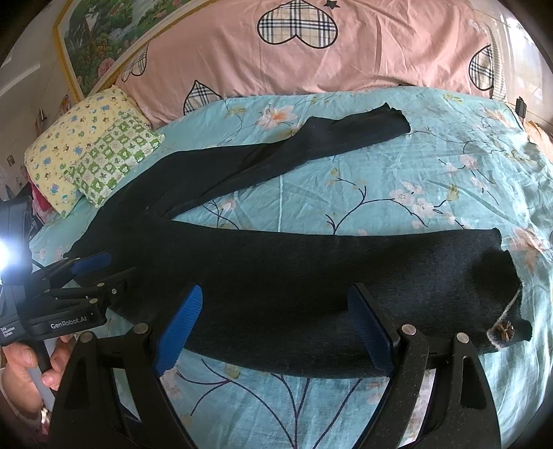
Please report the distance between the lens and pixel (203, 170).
36 centimeters

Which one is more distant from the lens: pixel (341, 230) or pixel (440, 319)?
pixel (341, 230)

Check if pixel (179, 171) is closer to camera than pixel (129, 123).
yes

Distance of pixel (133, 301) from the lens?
20 centimeters

